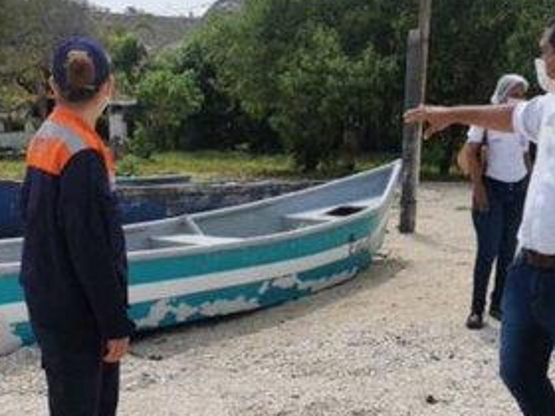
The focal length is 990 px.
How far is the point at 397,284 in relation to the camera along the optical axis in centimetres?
921

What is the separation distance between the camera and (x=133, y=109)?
36.6 m

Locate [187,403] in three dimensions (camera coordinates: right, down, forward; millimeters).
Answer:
(-505, 1099, 5590)

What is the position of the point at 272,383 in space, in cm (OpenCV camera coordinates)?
(-3, 106, 598)

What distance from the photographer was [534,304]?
3399 mm

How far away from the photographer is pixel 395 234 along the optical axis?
43.1ft

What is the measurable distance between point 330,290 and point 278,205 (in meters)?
1.82

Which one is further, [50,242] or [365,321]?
[365,321]

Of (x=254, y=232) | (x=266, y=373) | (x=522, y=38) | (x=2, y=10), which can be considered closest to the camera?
(x=266, y=373)

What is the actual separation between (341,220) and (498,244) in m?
2.48

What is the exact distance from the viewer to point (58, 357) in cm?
313

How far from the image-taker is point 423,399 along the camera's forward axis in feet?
17.8

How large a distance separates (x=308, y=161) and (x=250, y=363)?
20.2 m

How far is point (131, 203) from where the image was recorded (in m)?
11.6

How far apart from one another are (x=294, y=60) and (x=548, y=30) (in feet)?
68.2

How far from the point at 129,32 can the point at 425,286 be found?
41.3 metres

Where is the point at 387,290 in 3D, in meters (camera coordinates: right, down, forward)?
(0.99, 0.74, 8.90)

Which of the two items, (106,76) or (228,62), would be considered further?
(228,62)

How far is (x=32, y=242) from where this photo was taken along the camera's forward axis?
3107 millimetres

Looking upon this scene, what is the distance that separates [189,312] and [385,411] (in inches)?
105

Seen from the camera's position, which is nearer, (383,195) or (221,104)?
(383,195)

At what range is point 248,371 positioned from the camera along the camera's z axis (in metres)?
6.32

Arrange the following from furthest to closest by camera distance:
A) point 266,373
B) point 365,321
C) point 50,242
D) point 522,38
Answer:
point 522,38
point 365,321
point 266,373
point 50,242
